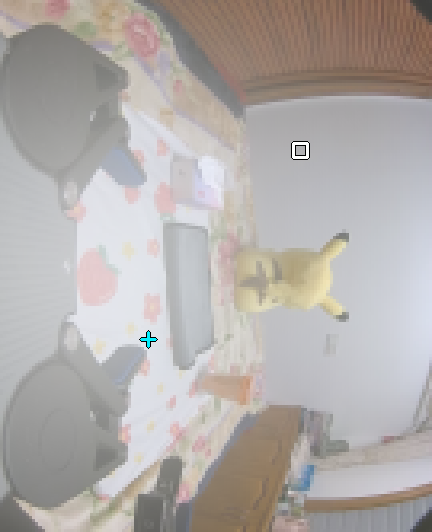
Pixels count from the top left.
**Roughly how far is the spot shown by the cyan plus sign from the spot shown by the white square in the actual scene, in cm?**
About 176.5 centimeters.

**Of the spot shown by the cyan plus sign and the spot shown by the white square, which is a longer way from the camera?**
Looks like the spot shown by the white square.

